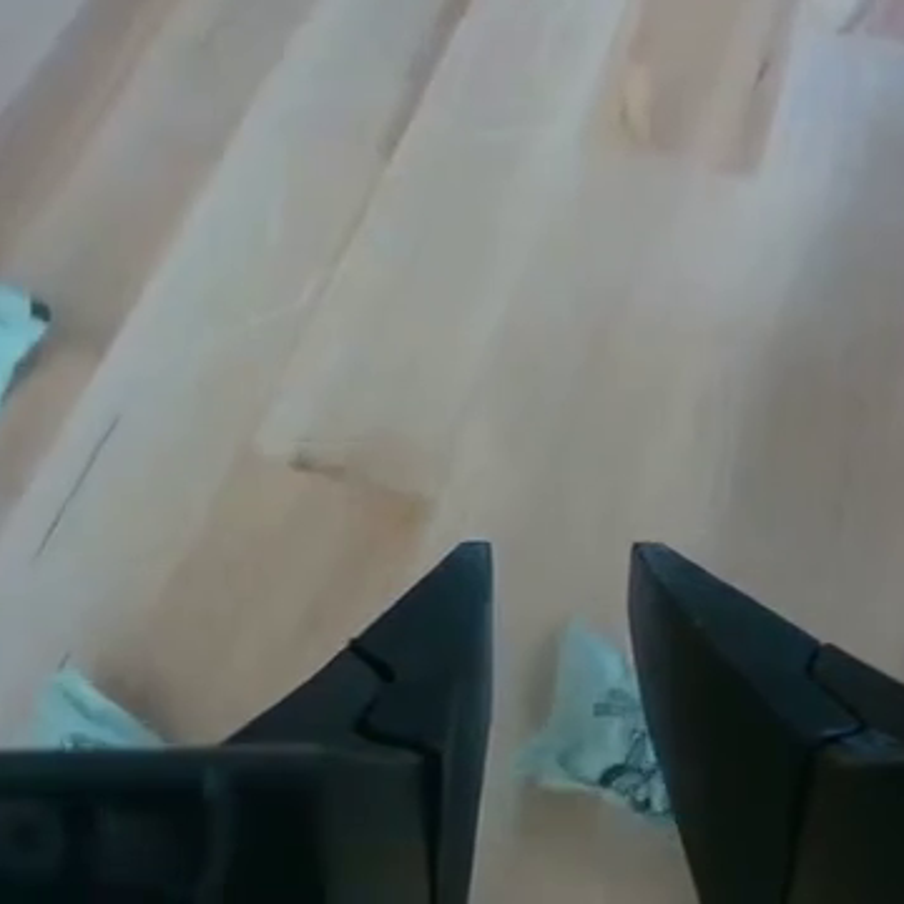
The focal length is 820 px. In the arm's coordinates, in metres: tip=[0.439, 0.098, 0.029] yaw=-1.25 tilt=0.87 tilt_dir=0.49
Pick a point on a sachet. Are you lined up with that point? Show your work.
Sachet: at (586, 724)
Spot straight below the gripper: (599, 650)
Offset right in the picture ≈ -0.002 m
Offset up in the picture ≈ -0.013 m
Picture right, in the arm's axes = (cos(yaw), sin(yaw)) = (cos(-1.25), sin(-1.25)) = (0.315, -0.949)
Picture up, in the arm's axes = (-sin(yaw), cos(yaw)) = (0.949, 0.315)
Move = offset right · picture right + offset up · picture up = -0.002 · (0.315, -0.949) + (-0.013) · (0.949, 0.315) = (-0.013, -0.002) m
New position = tip + move = (0.439, 0.098) + (-0.013, -0.002) = (0.426, 0.096) m
Distance to move = √((-0.013)² + (-0.002)²) = 0.013 m
Lined up (within 0.02 m)? 0.013 < 0.02, so yes
